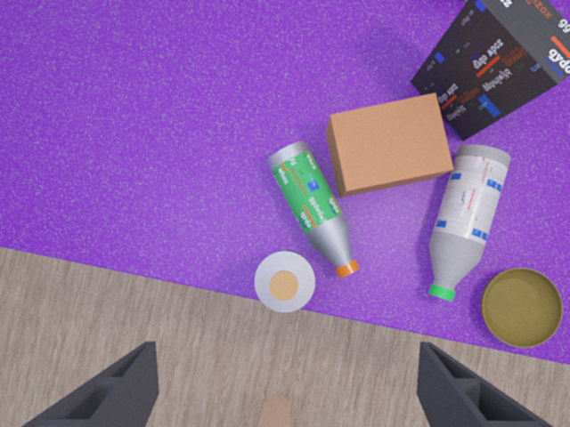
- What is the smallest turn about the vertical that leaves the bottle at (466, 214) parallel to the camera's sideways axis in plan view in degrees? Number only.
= 72
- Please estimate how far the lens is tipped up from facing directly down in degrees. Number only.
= 4
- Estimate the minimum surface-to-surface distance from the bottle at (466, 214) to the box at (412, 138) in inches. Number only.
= 0.6
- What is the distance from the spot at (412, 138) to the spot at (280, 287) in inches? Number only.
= 9.5
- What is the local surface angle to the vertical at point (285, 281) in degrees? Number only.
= 90
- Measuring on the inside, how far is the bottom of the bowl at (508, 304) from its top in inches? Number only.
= 0.9
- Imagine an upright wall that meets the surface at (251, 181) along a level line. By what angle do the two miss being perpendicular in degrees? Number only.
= 0
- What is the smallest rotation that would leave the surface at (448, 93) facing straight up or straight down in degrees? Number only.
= 90
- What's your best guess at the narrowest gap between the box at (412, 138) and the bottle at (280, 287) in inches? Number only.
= 3.7
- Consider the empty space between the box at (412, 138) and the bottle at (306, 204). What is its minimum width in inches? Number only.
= 0.4
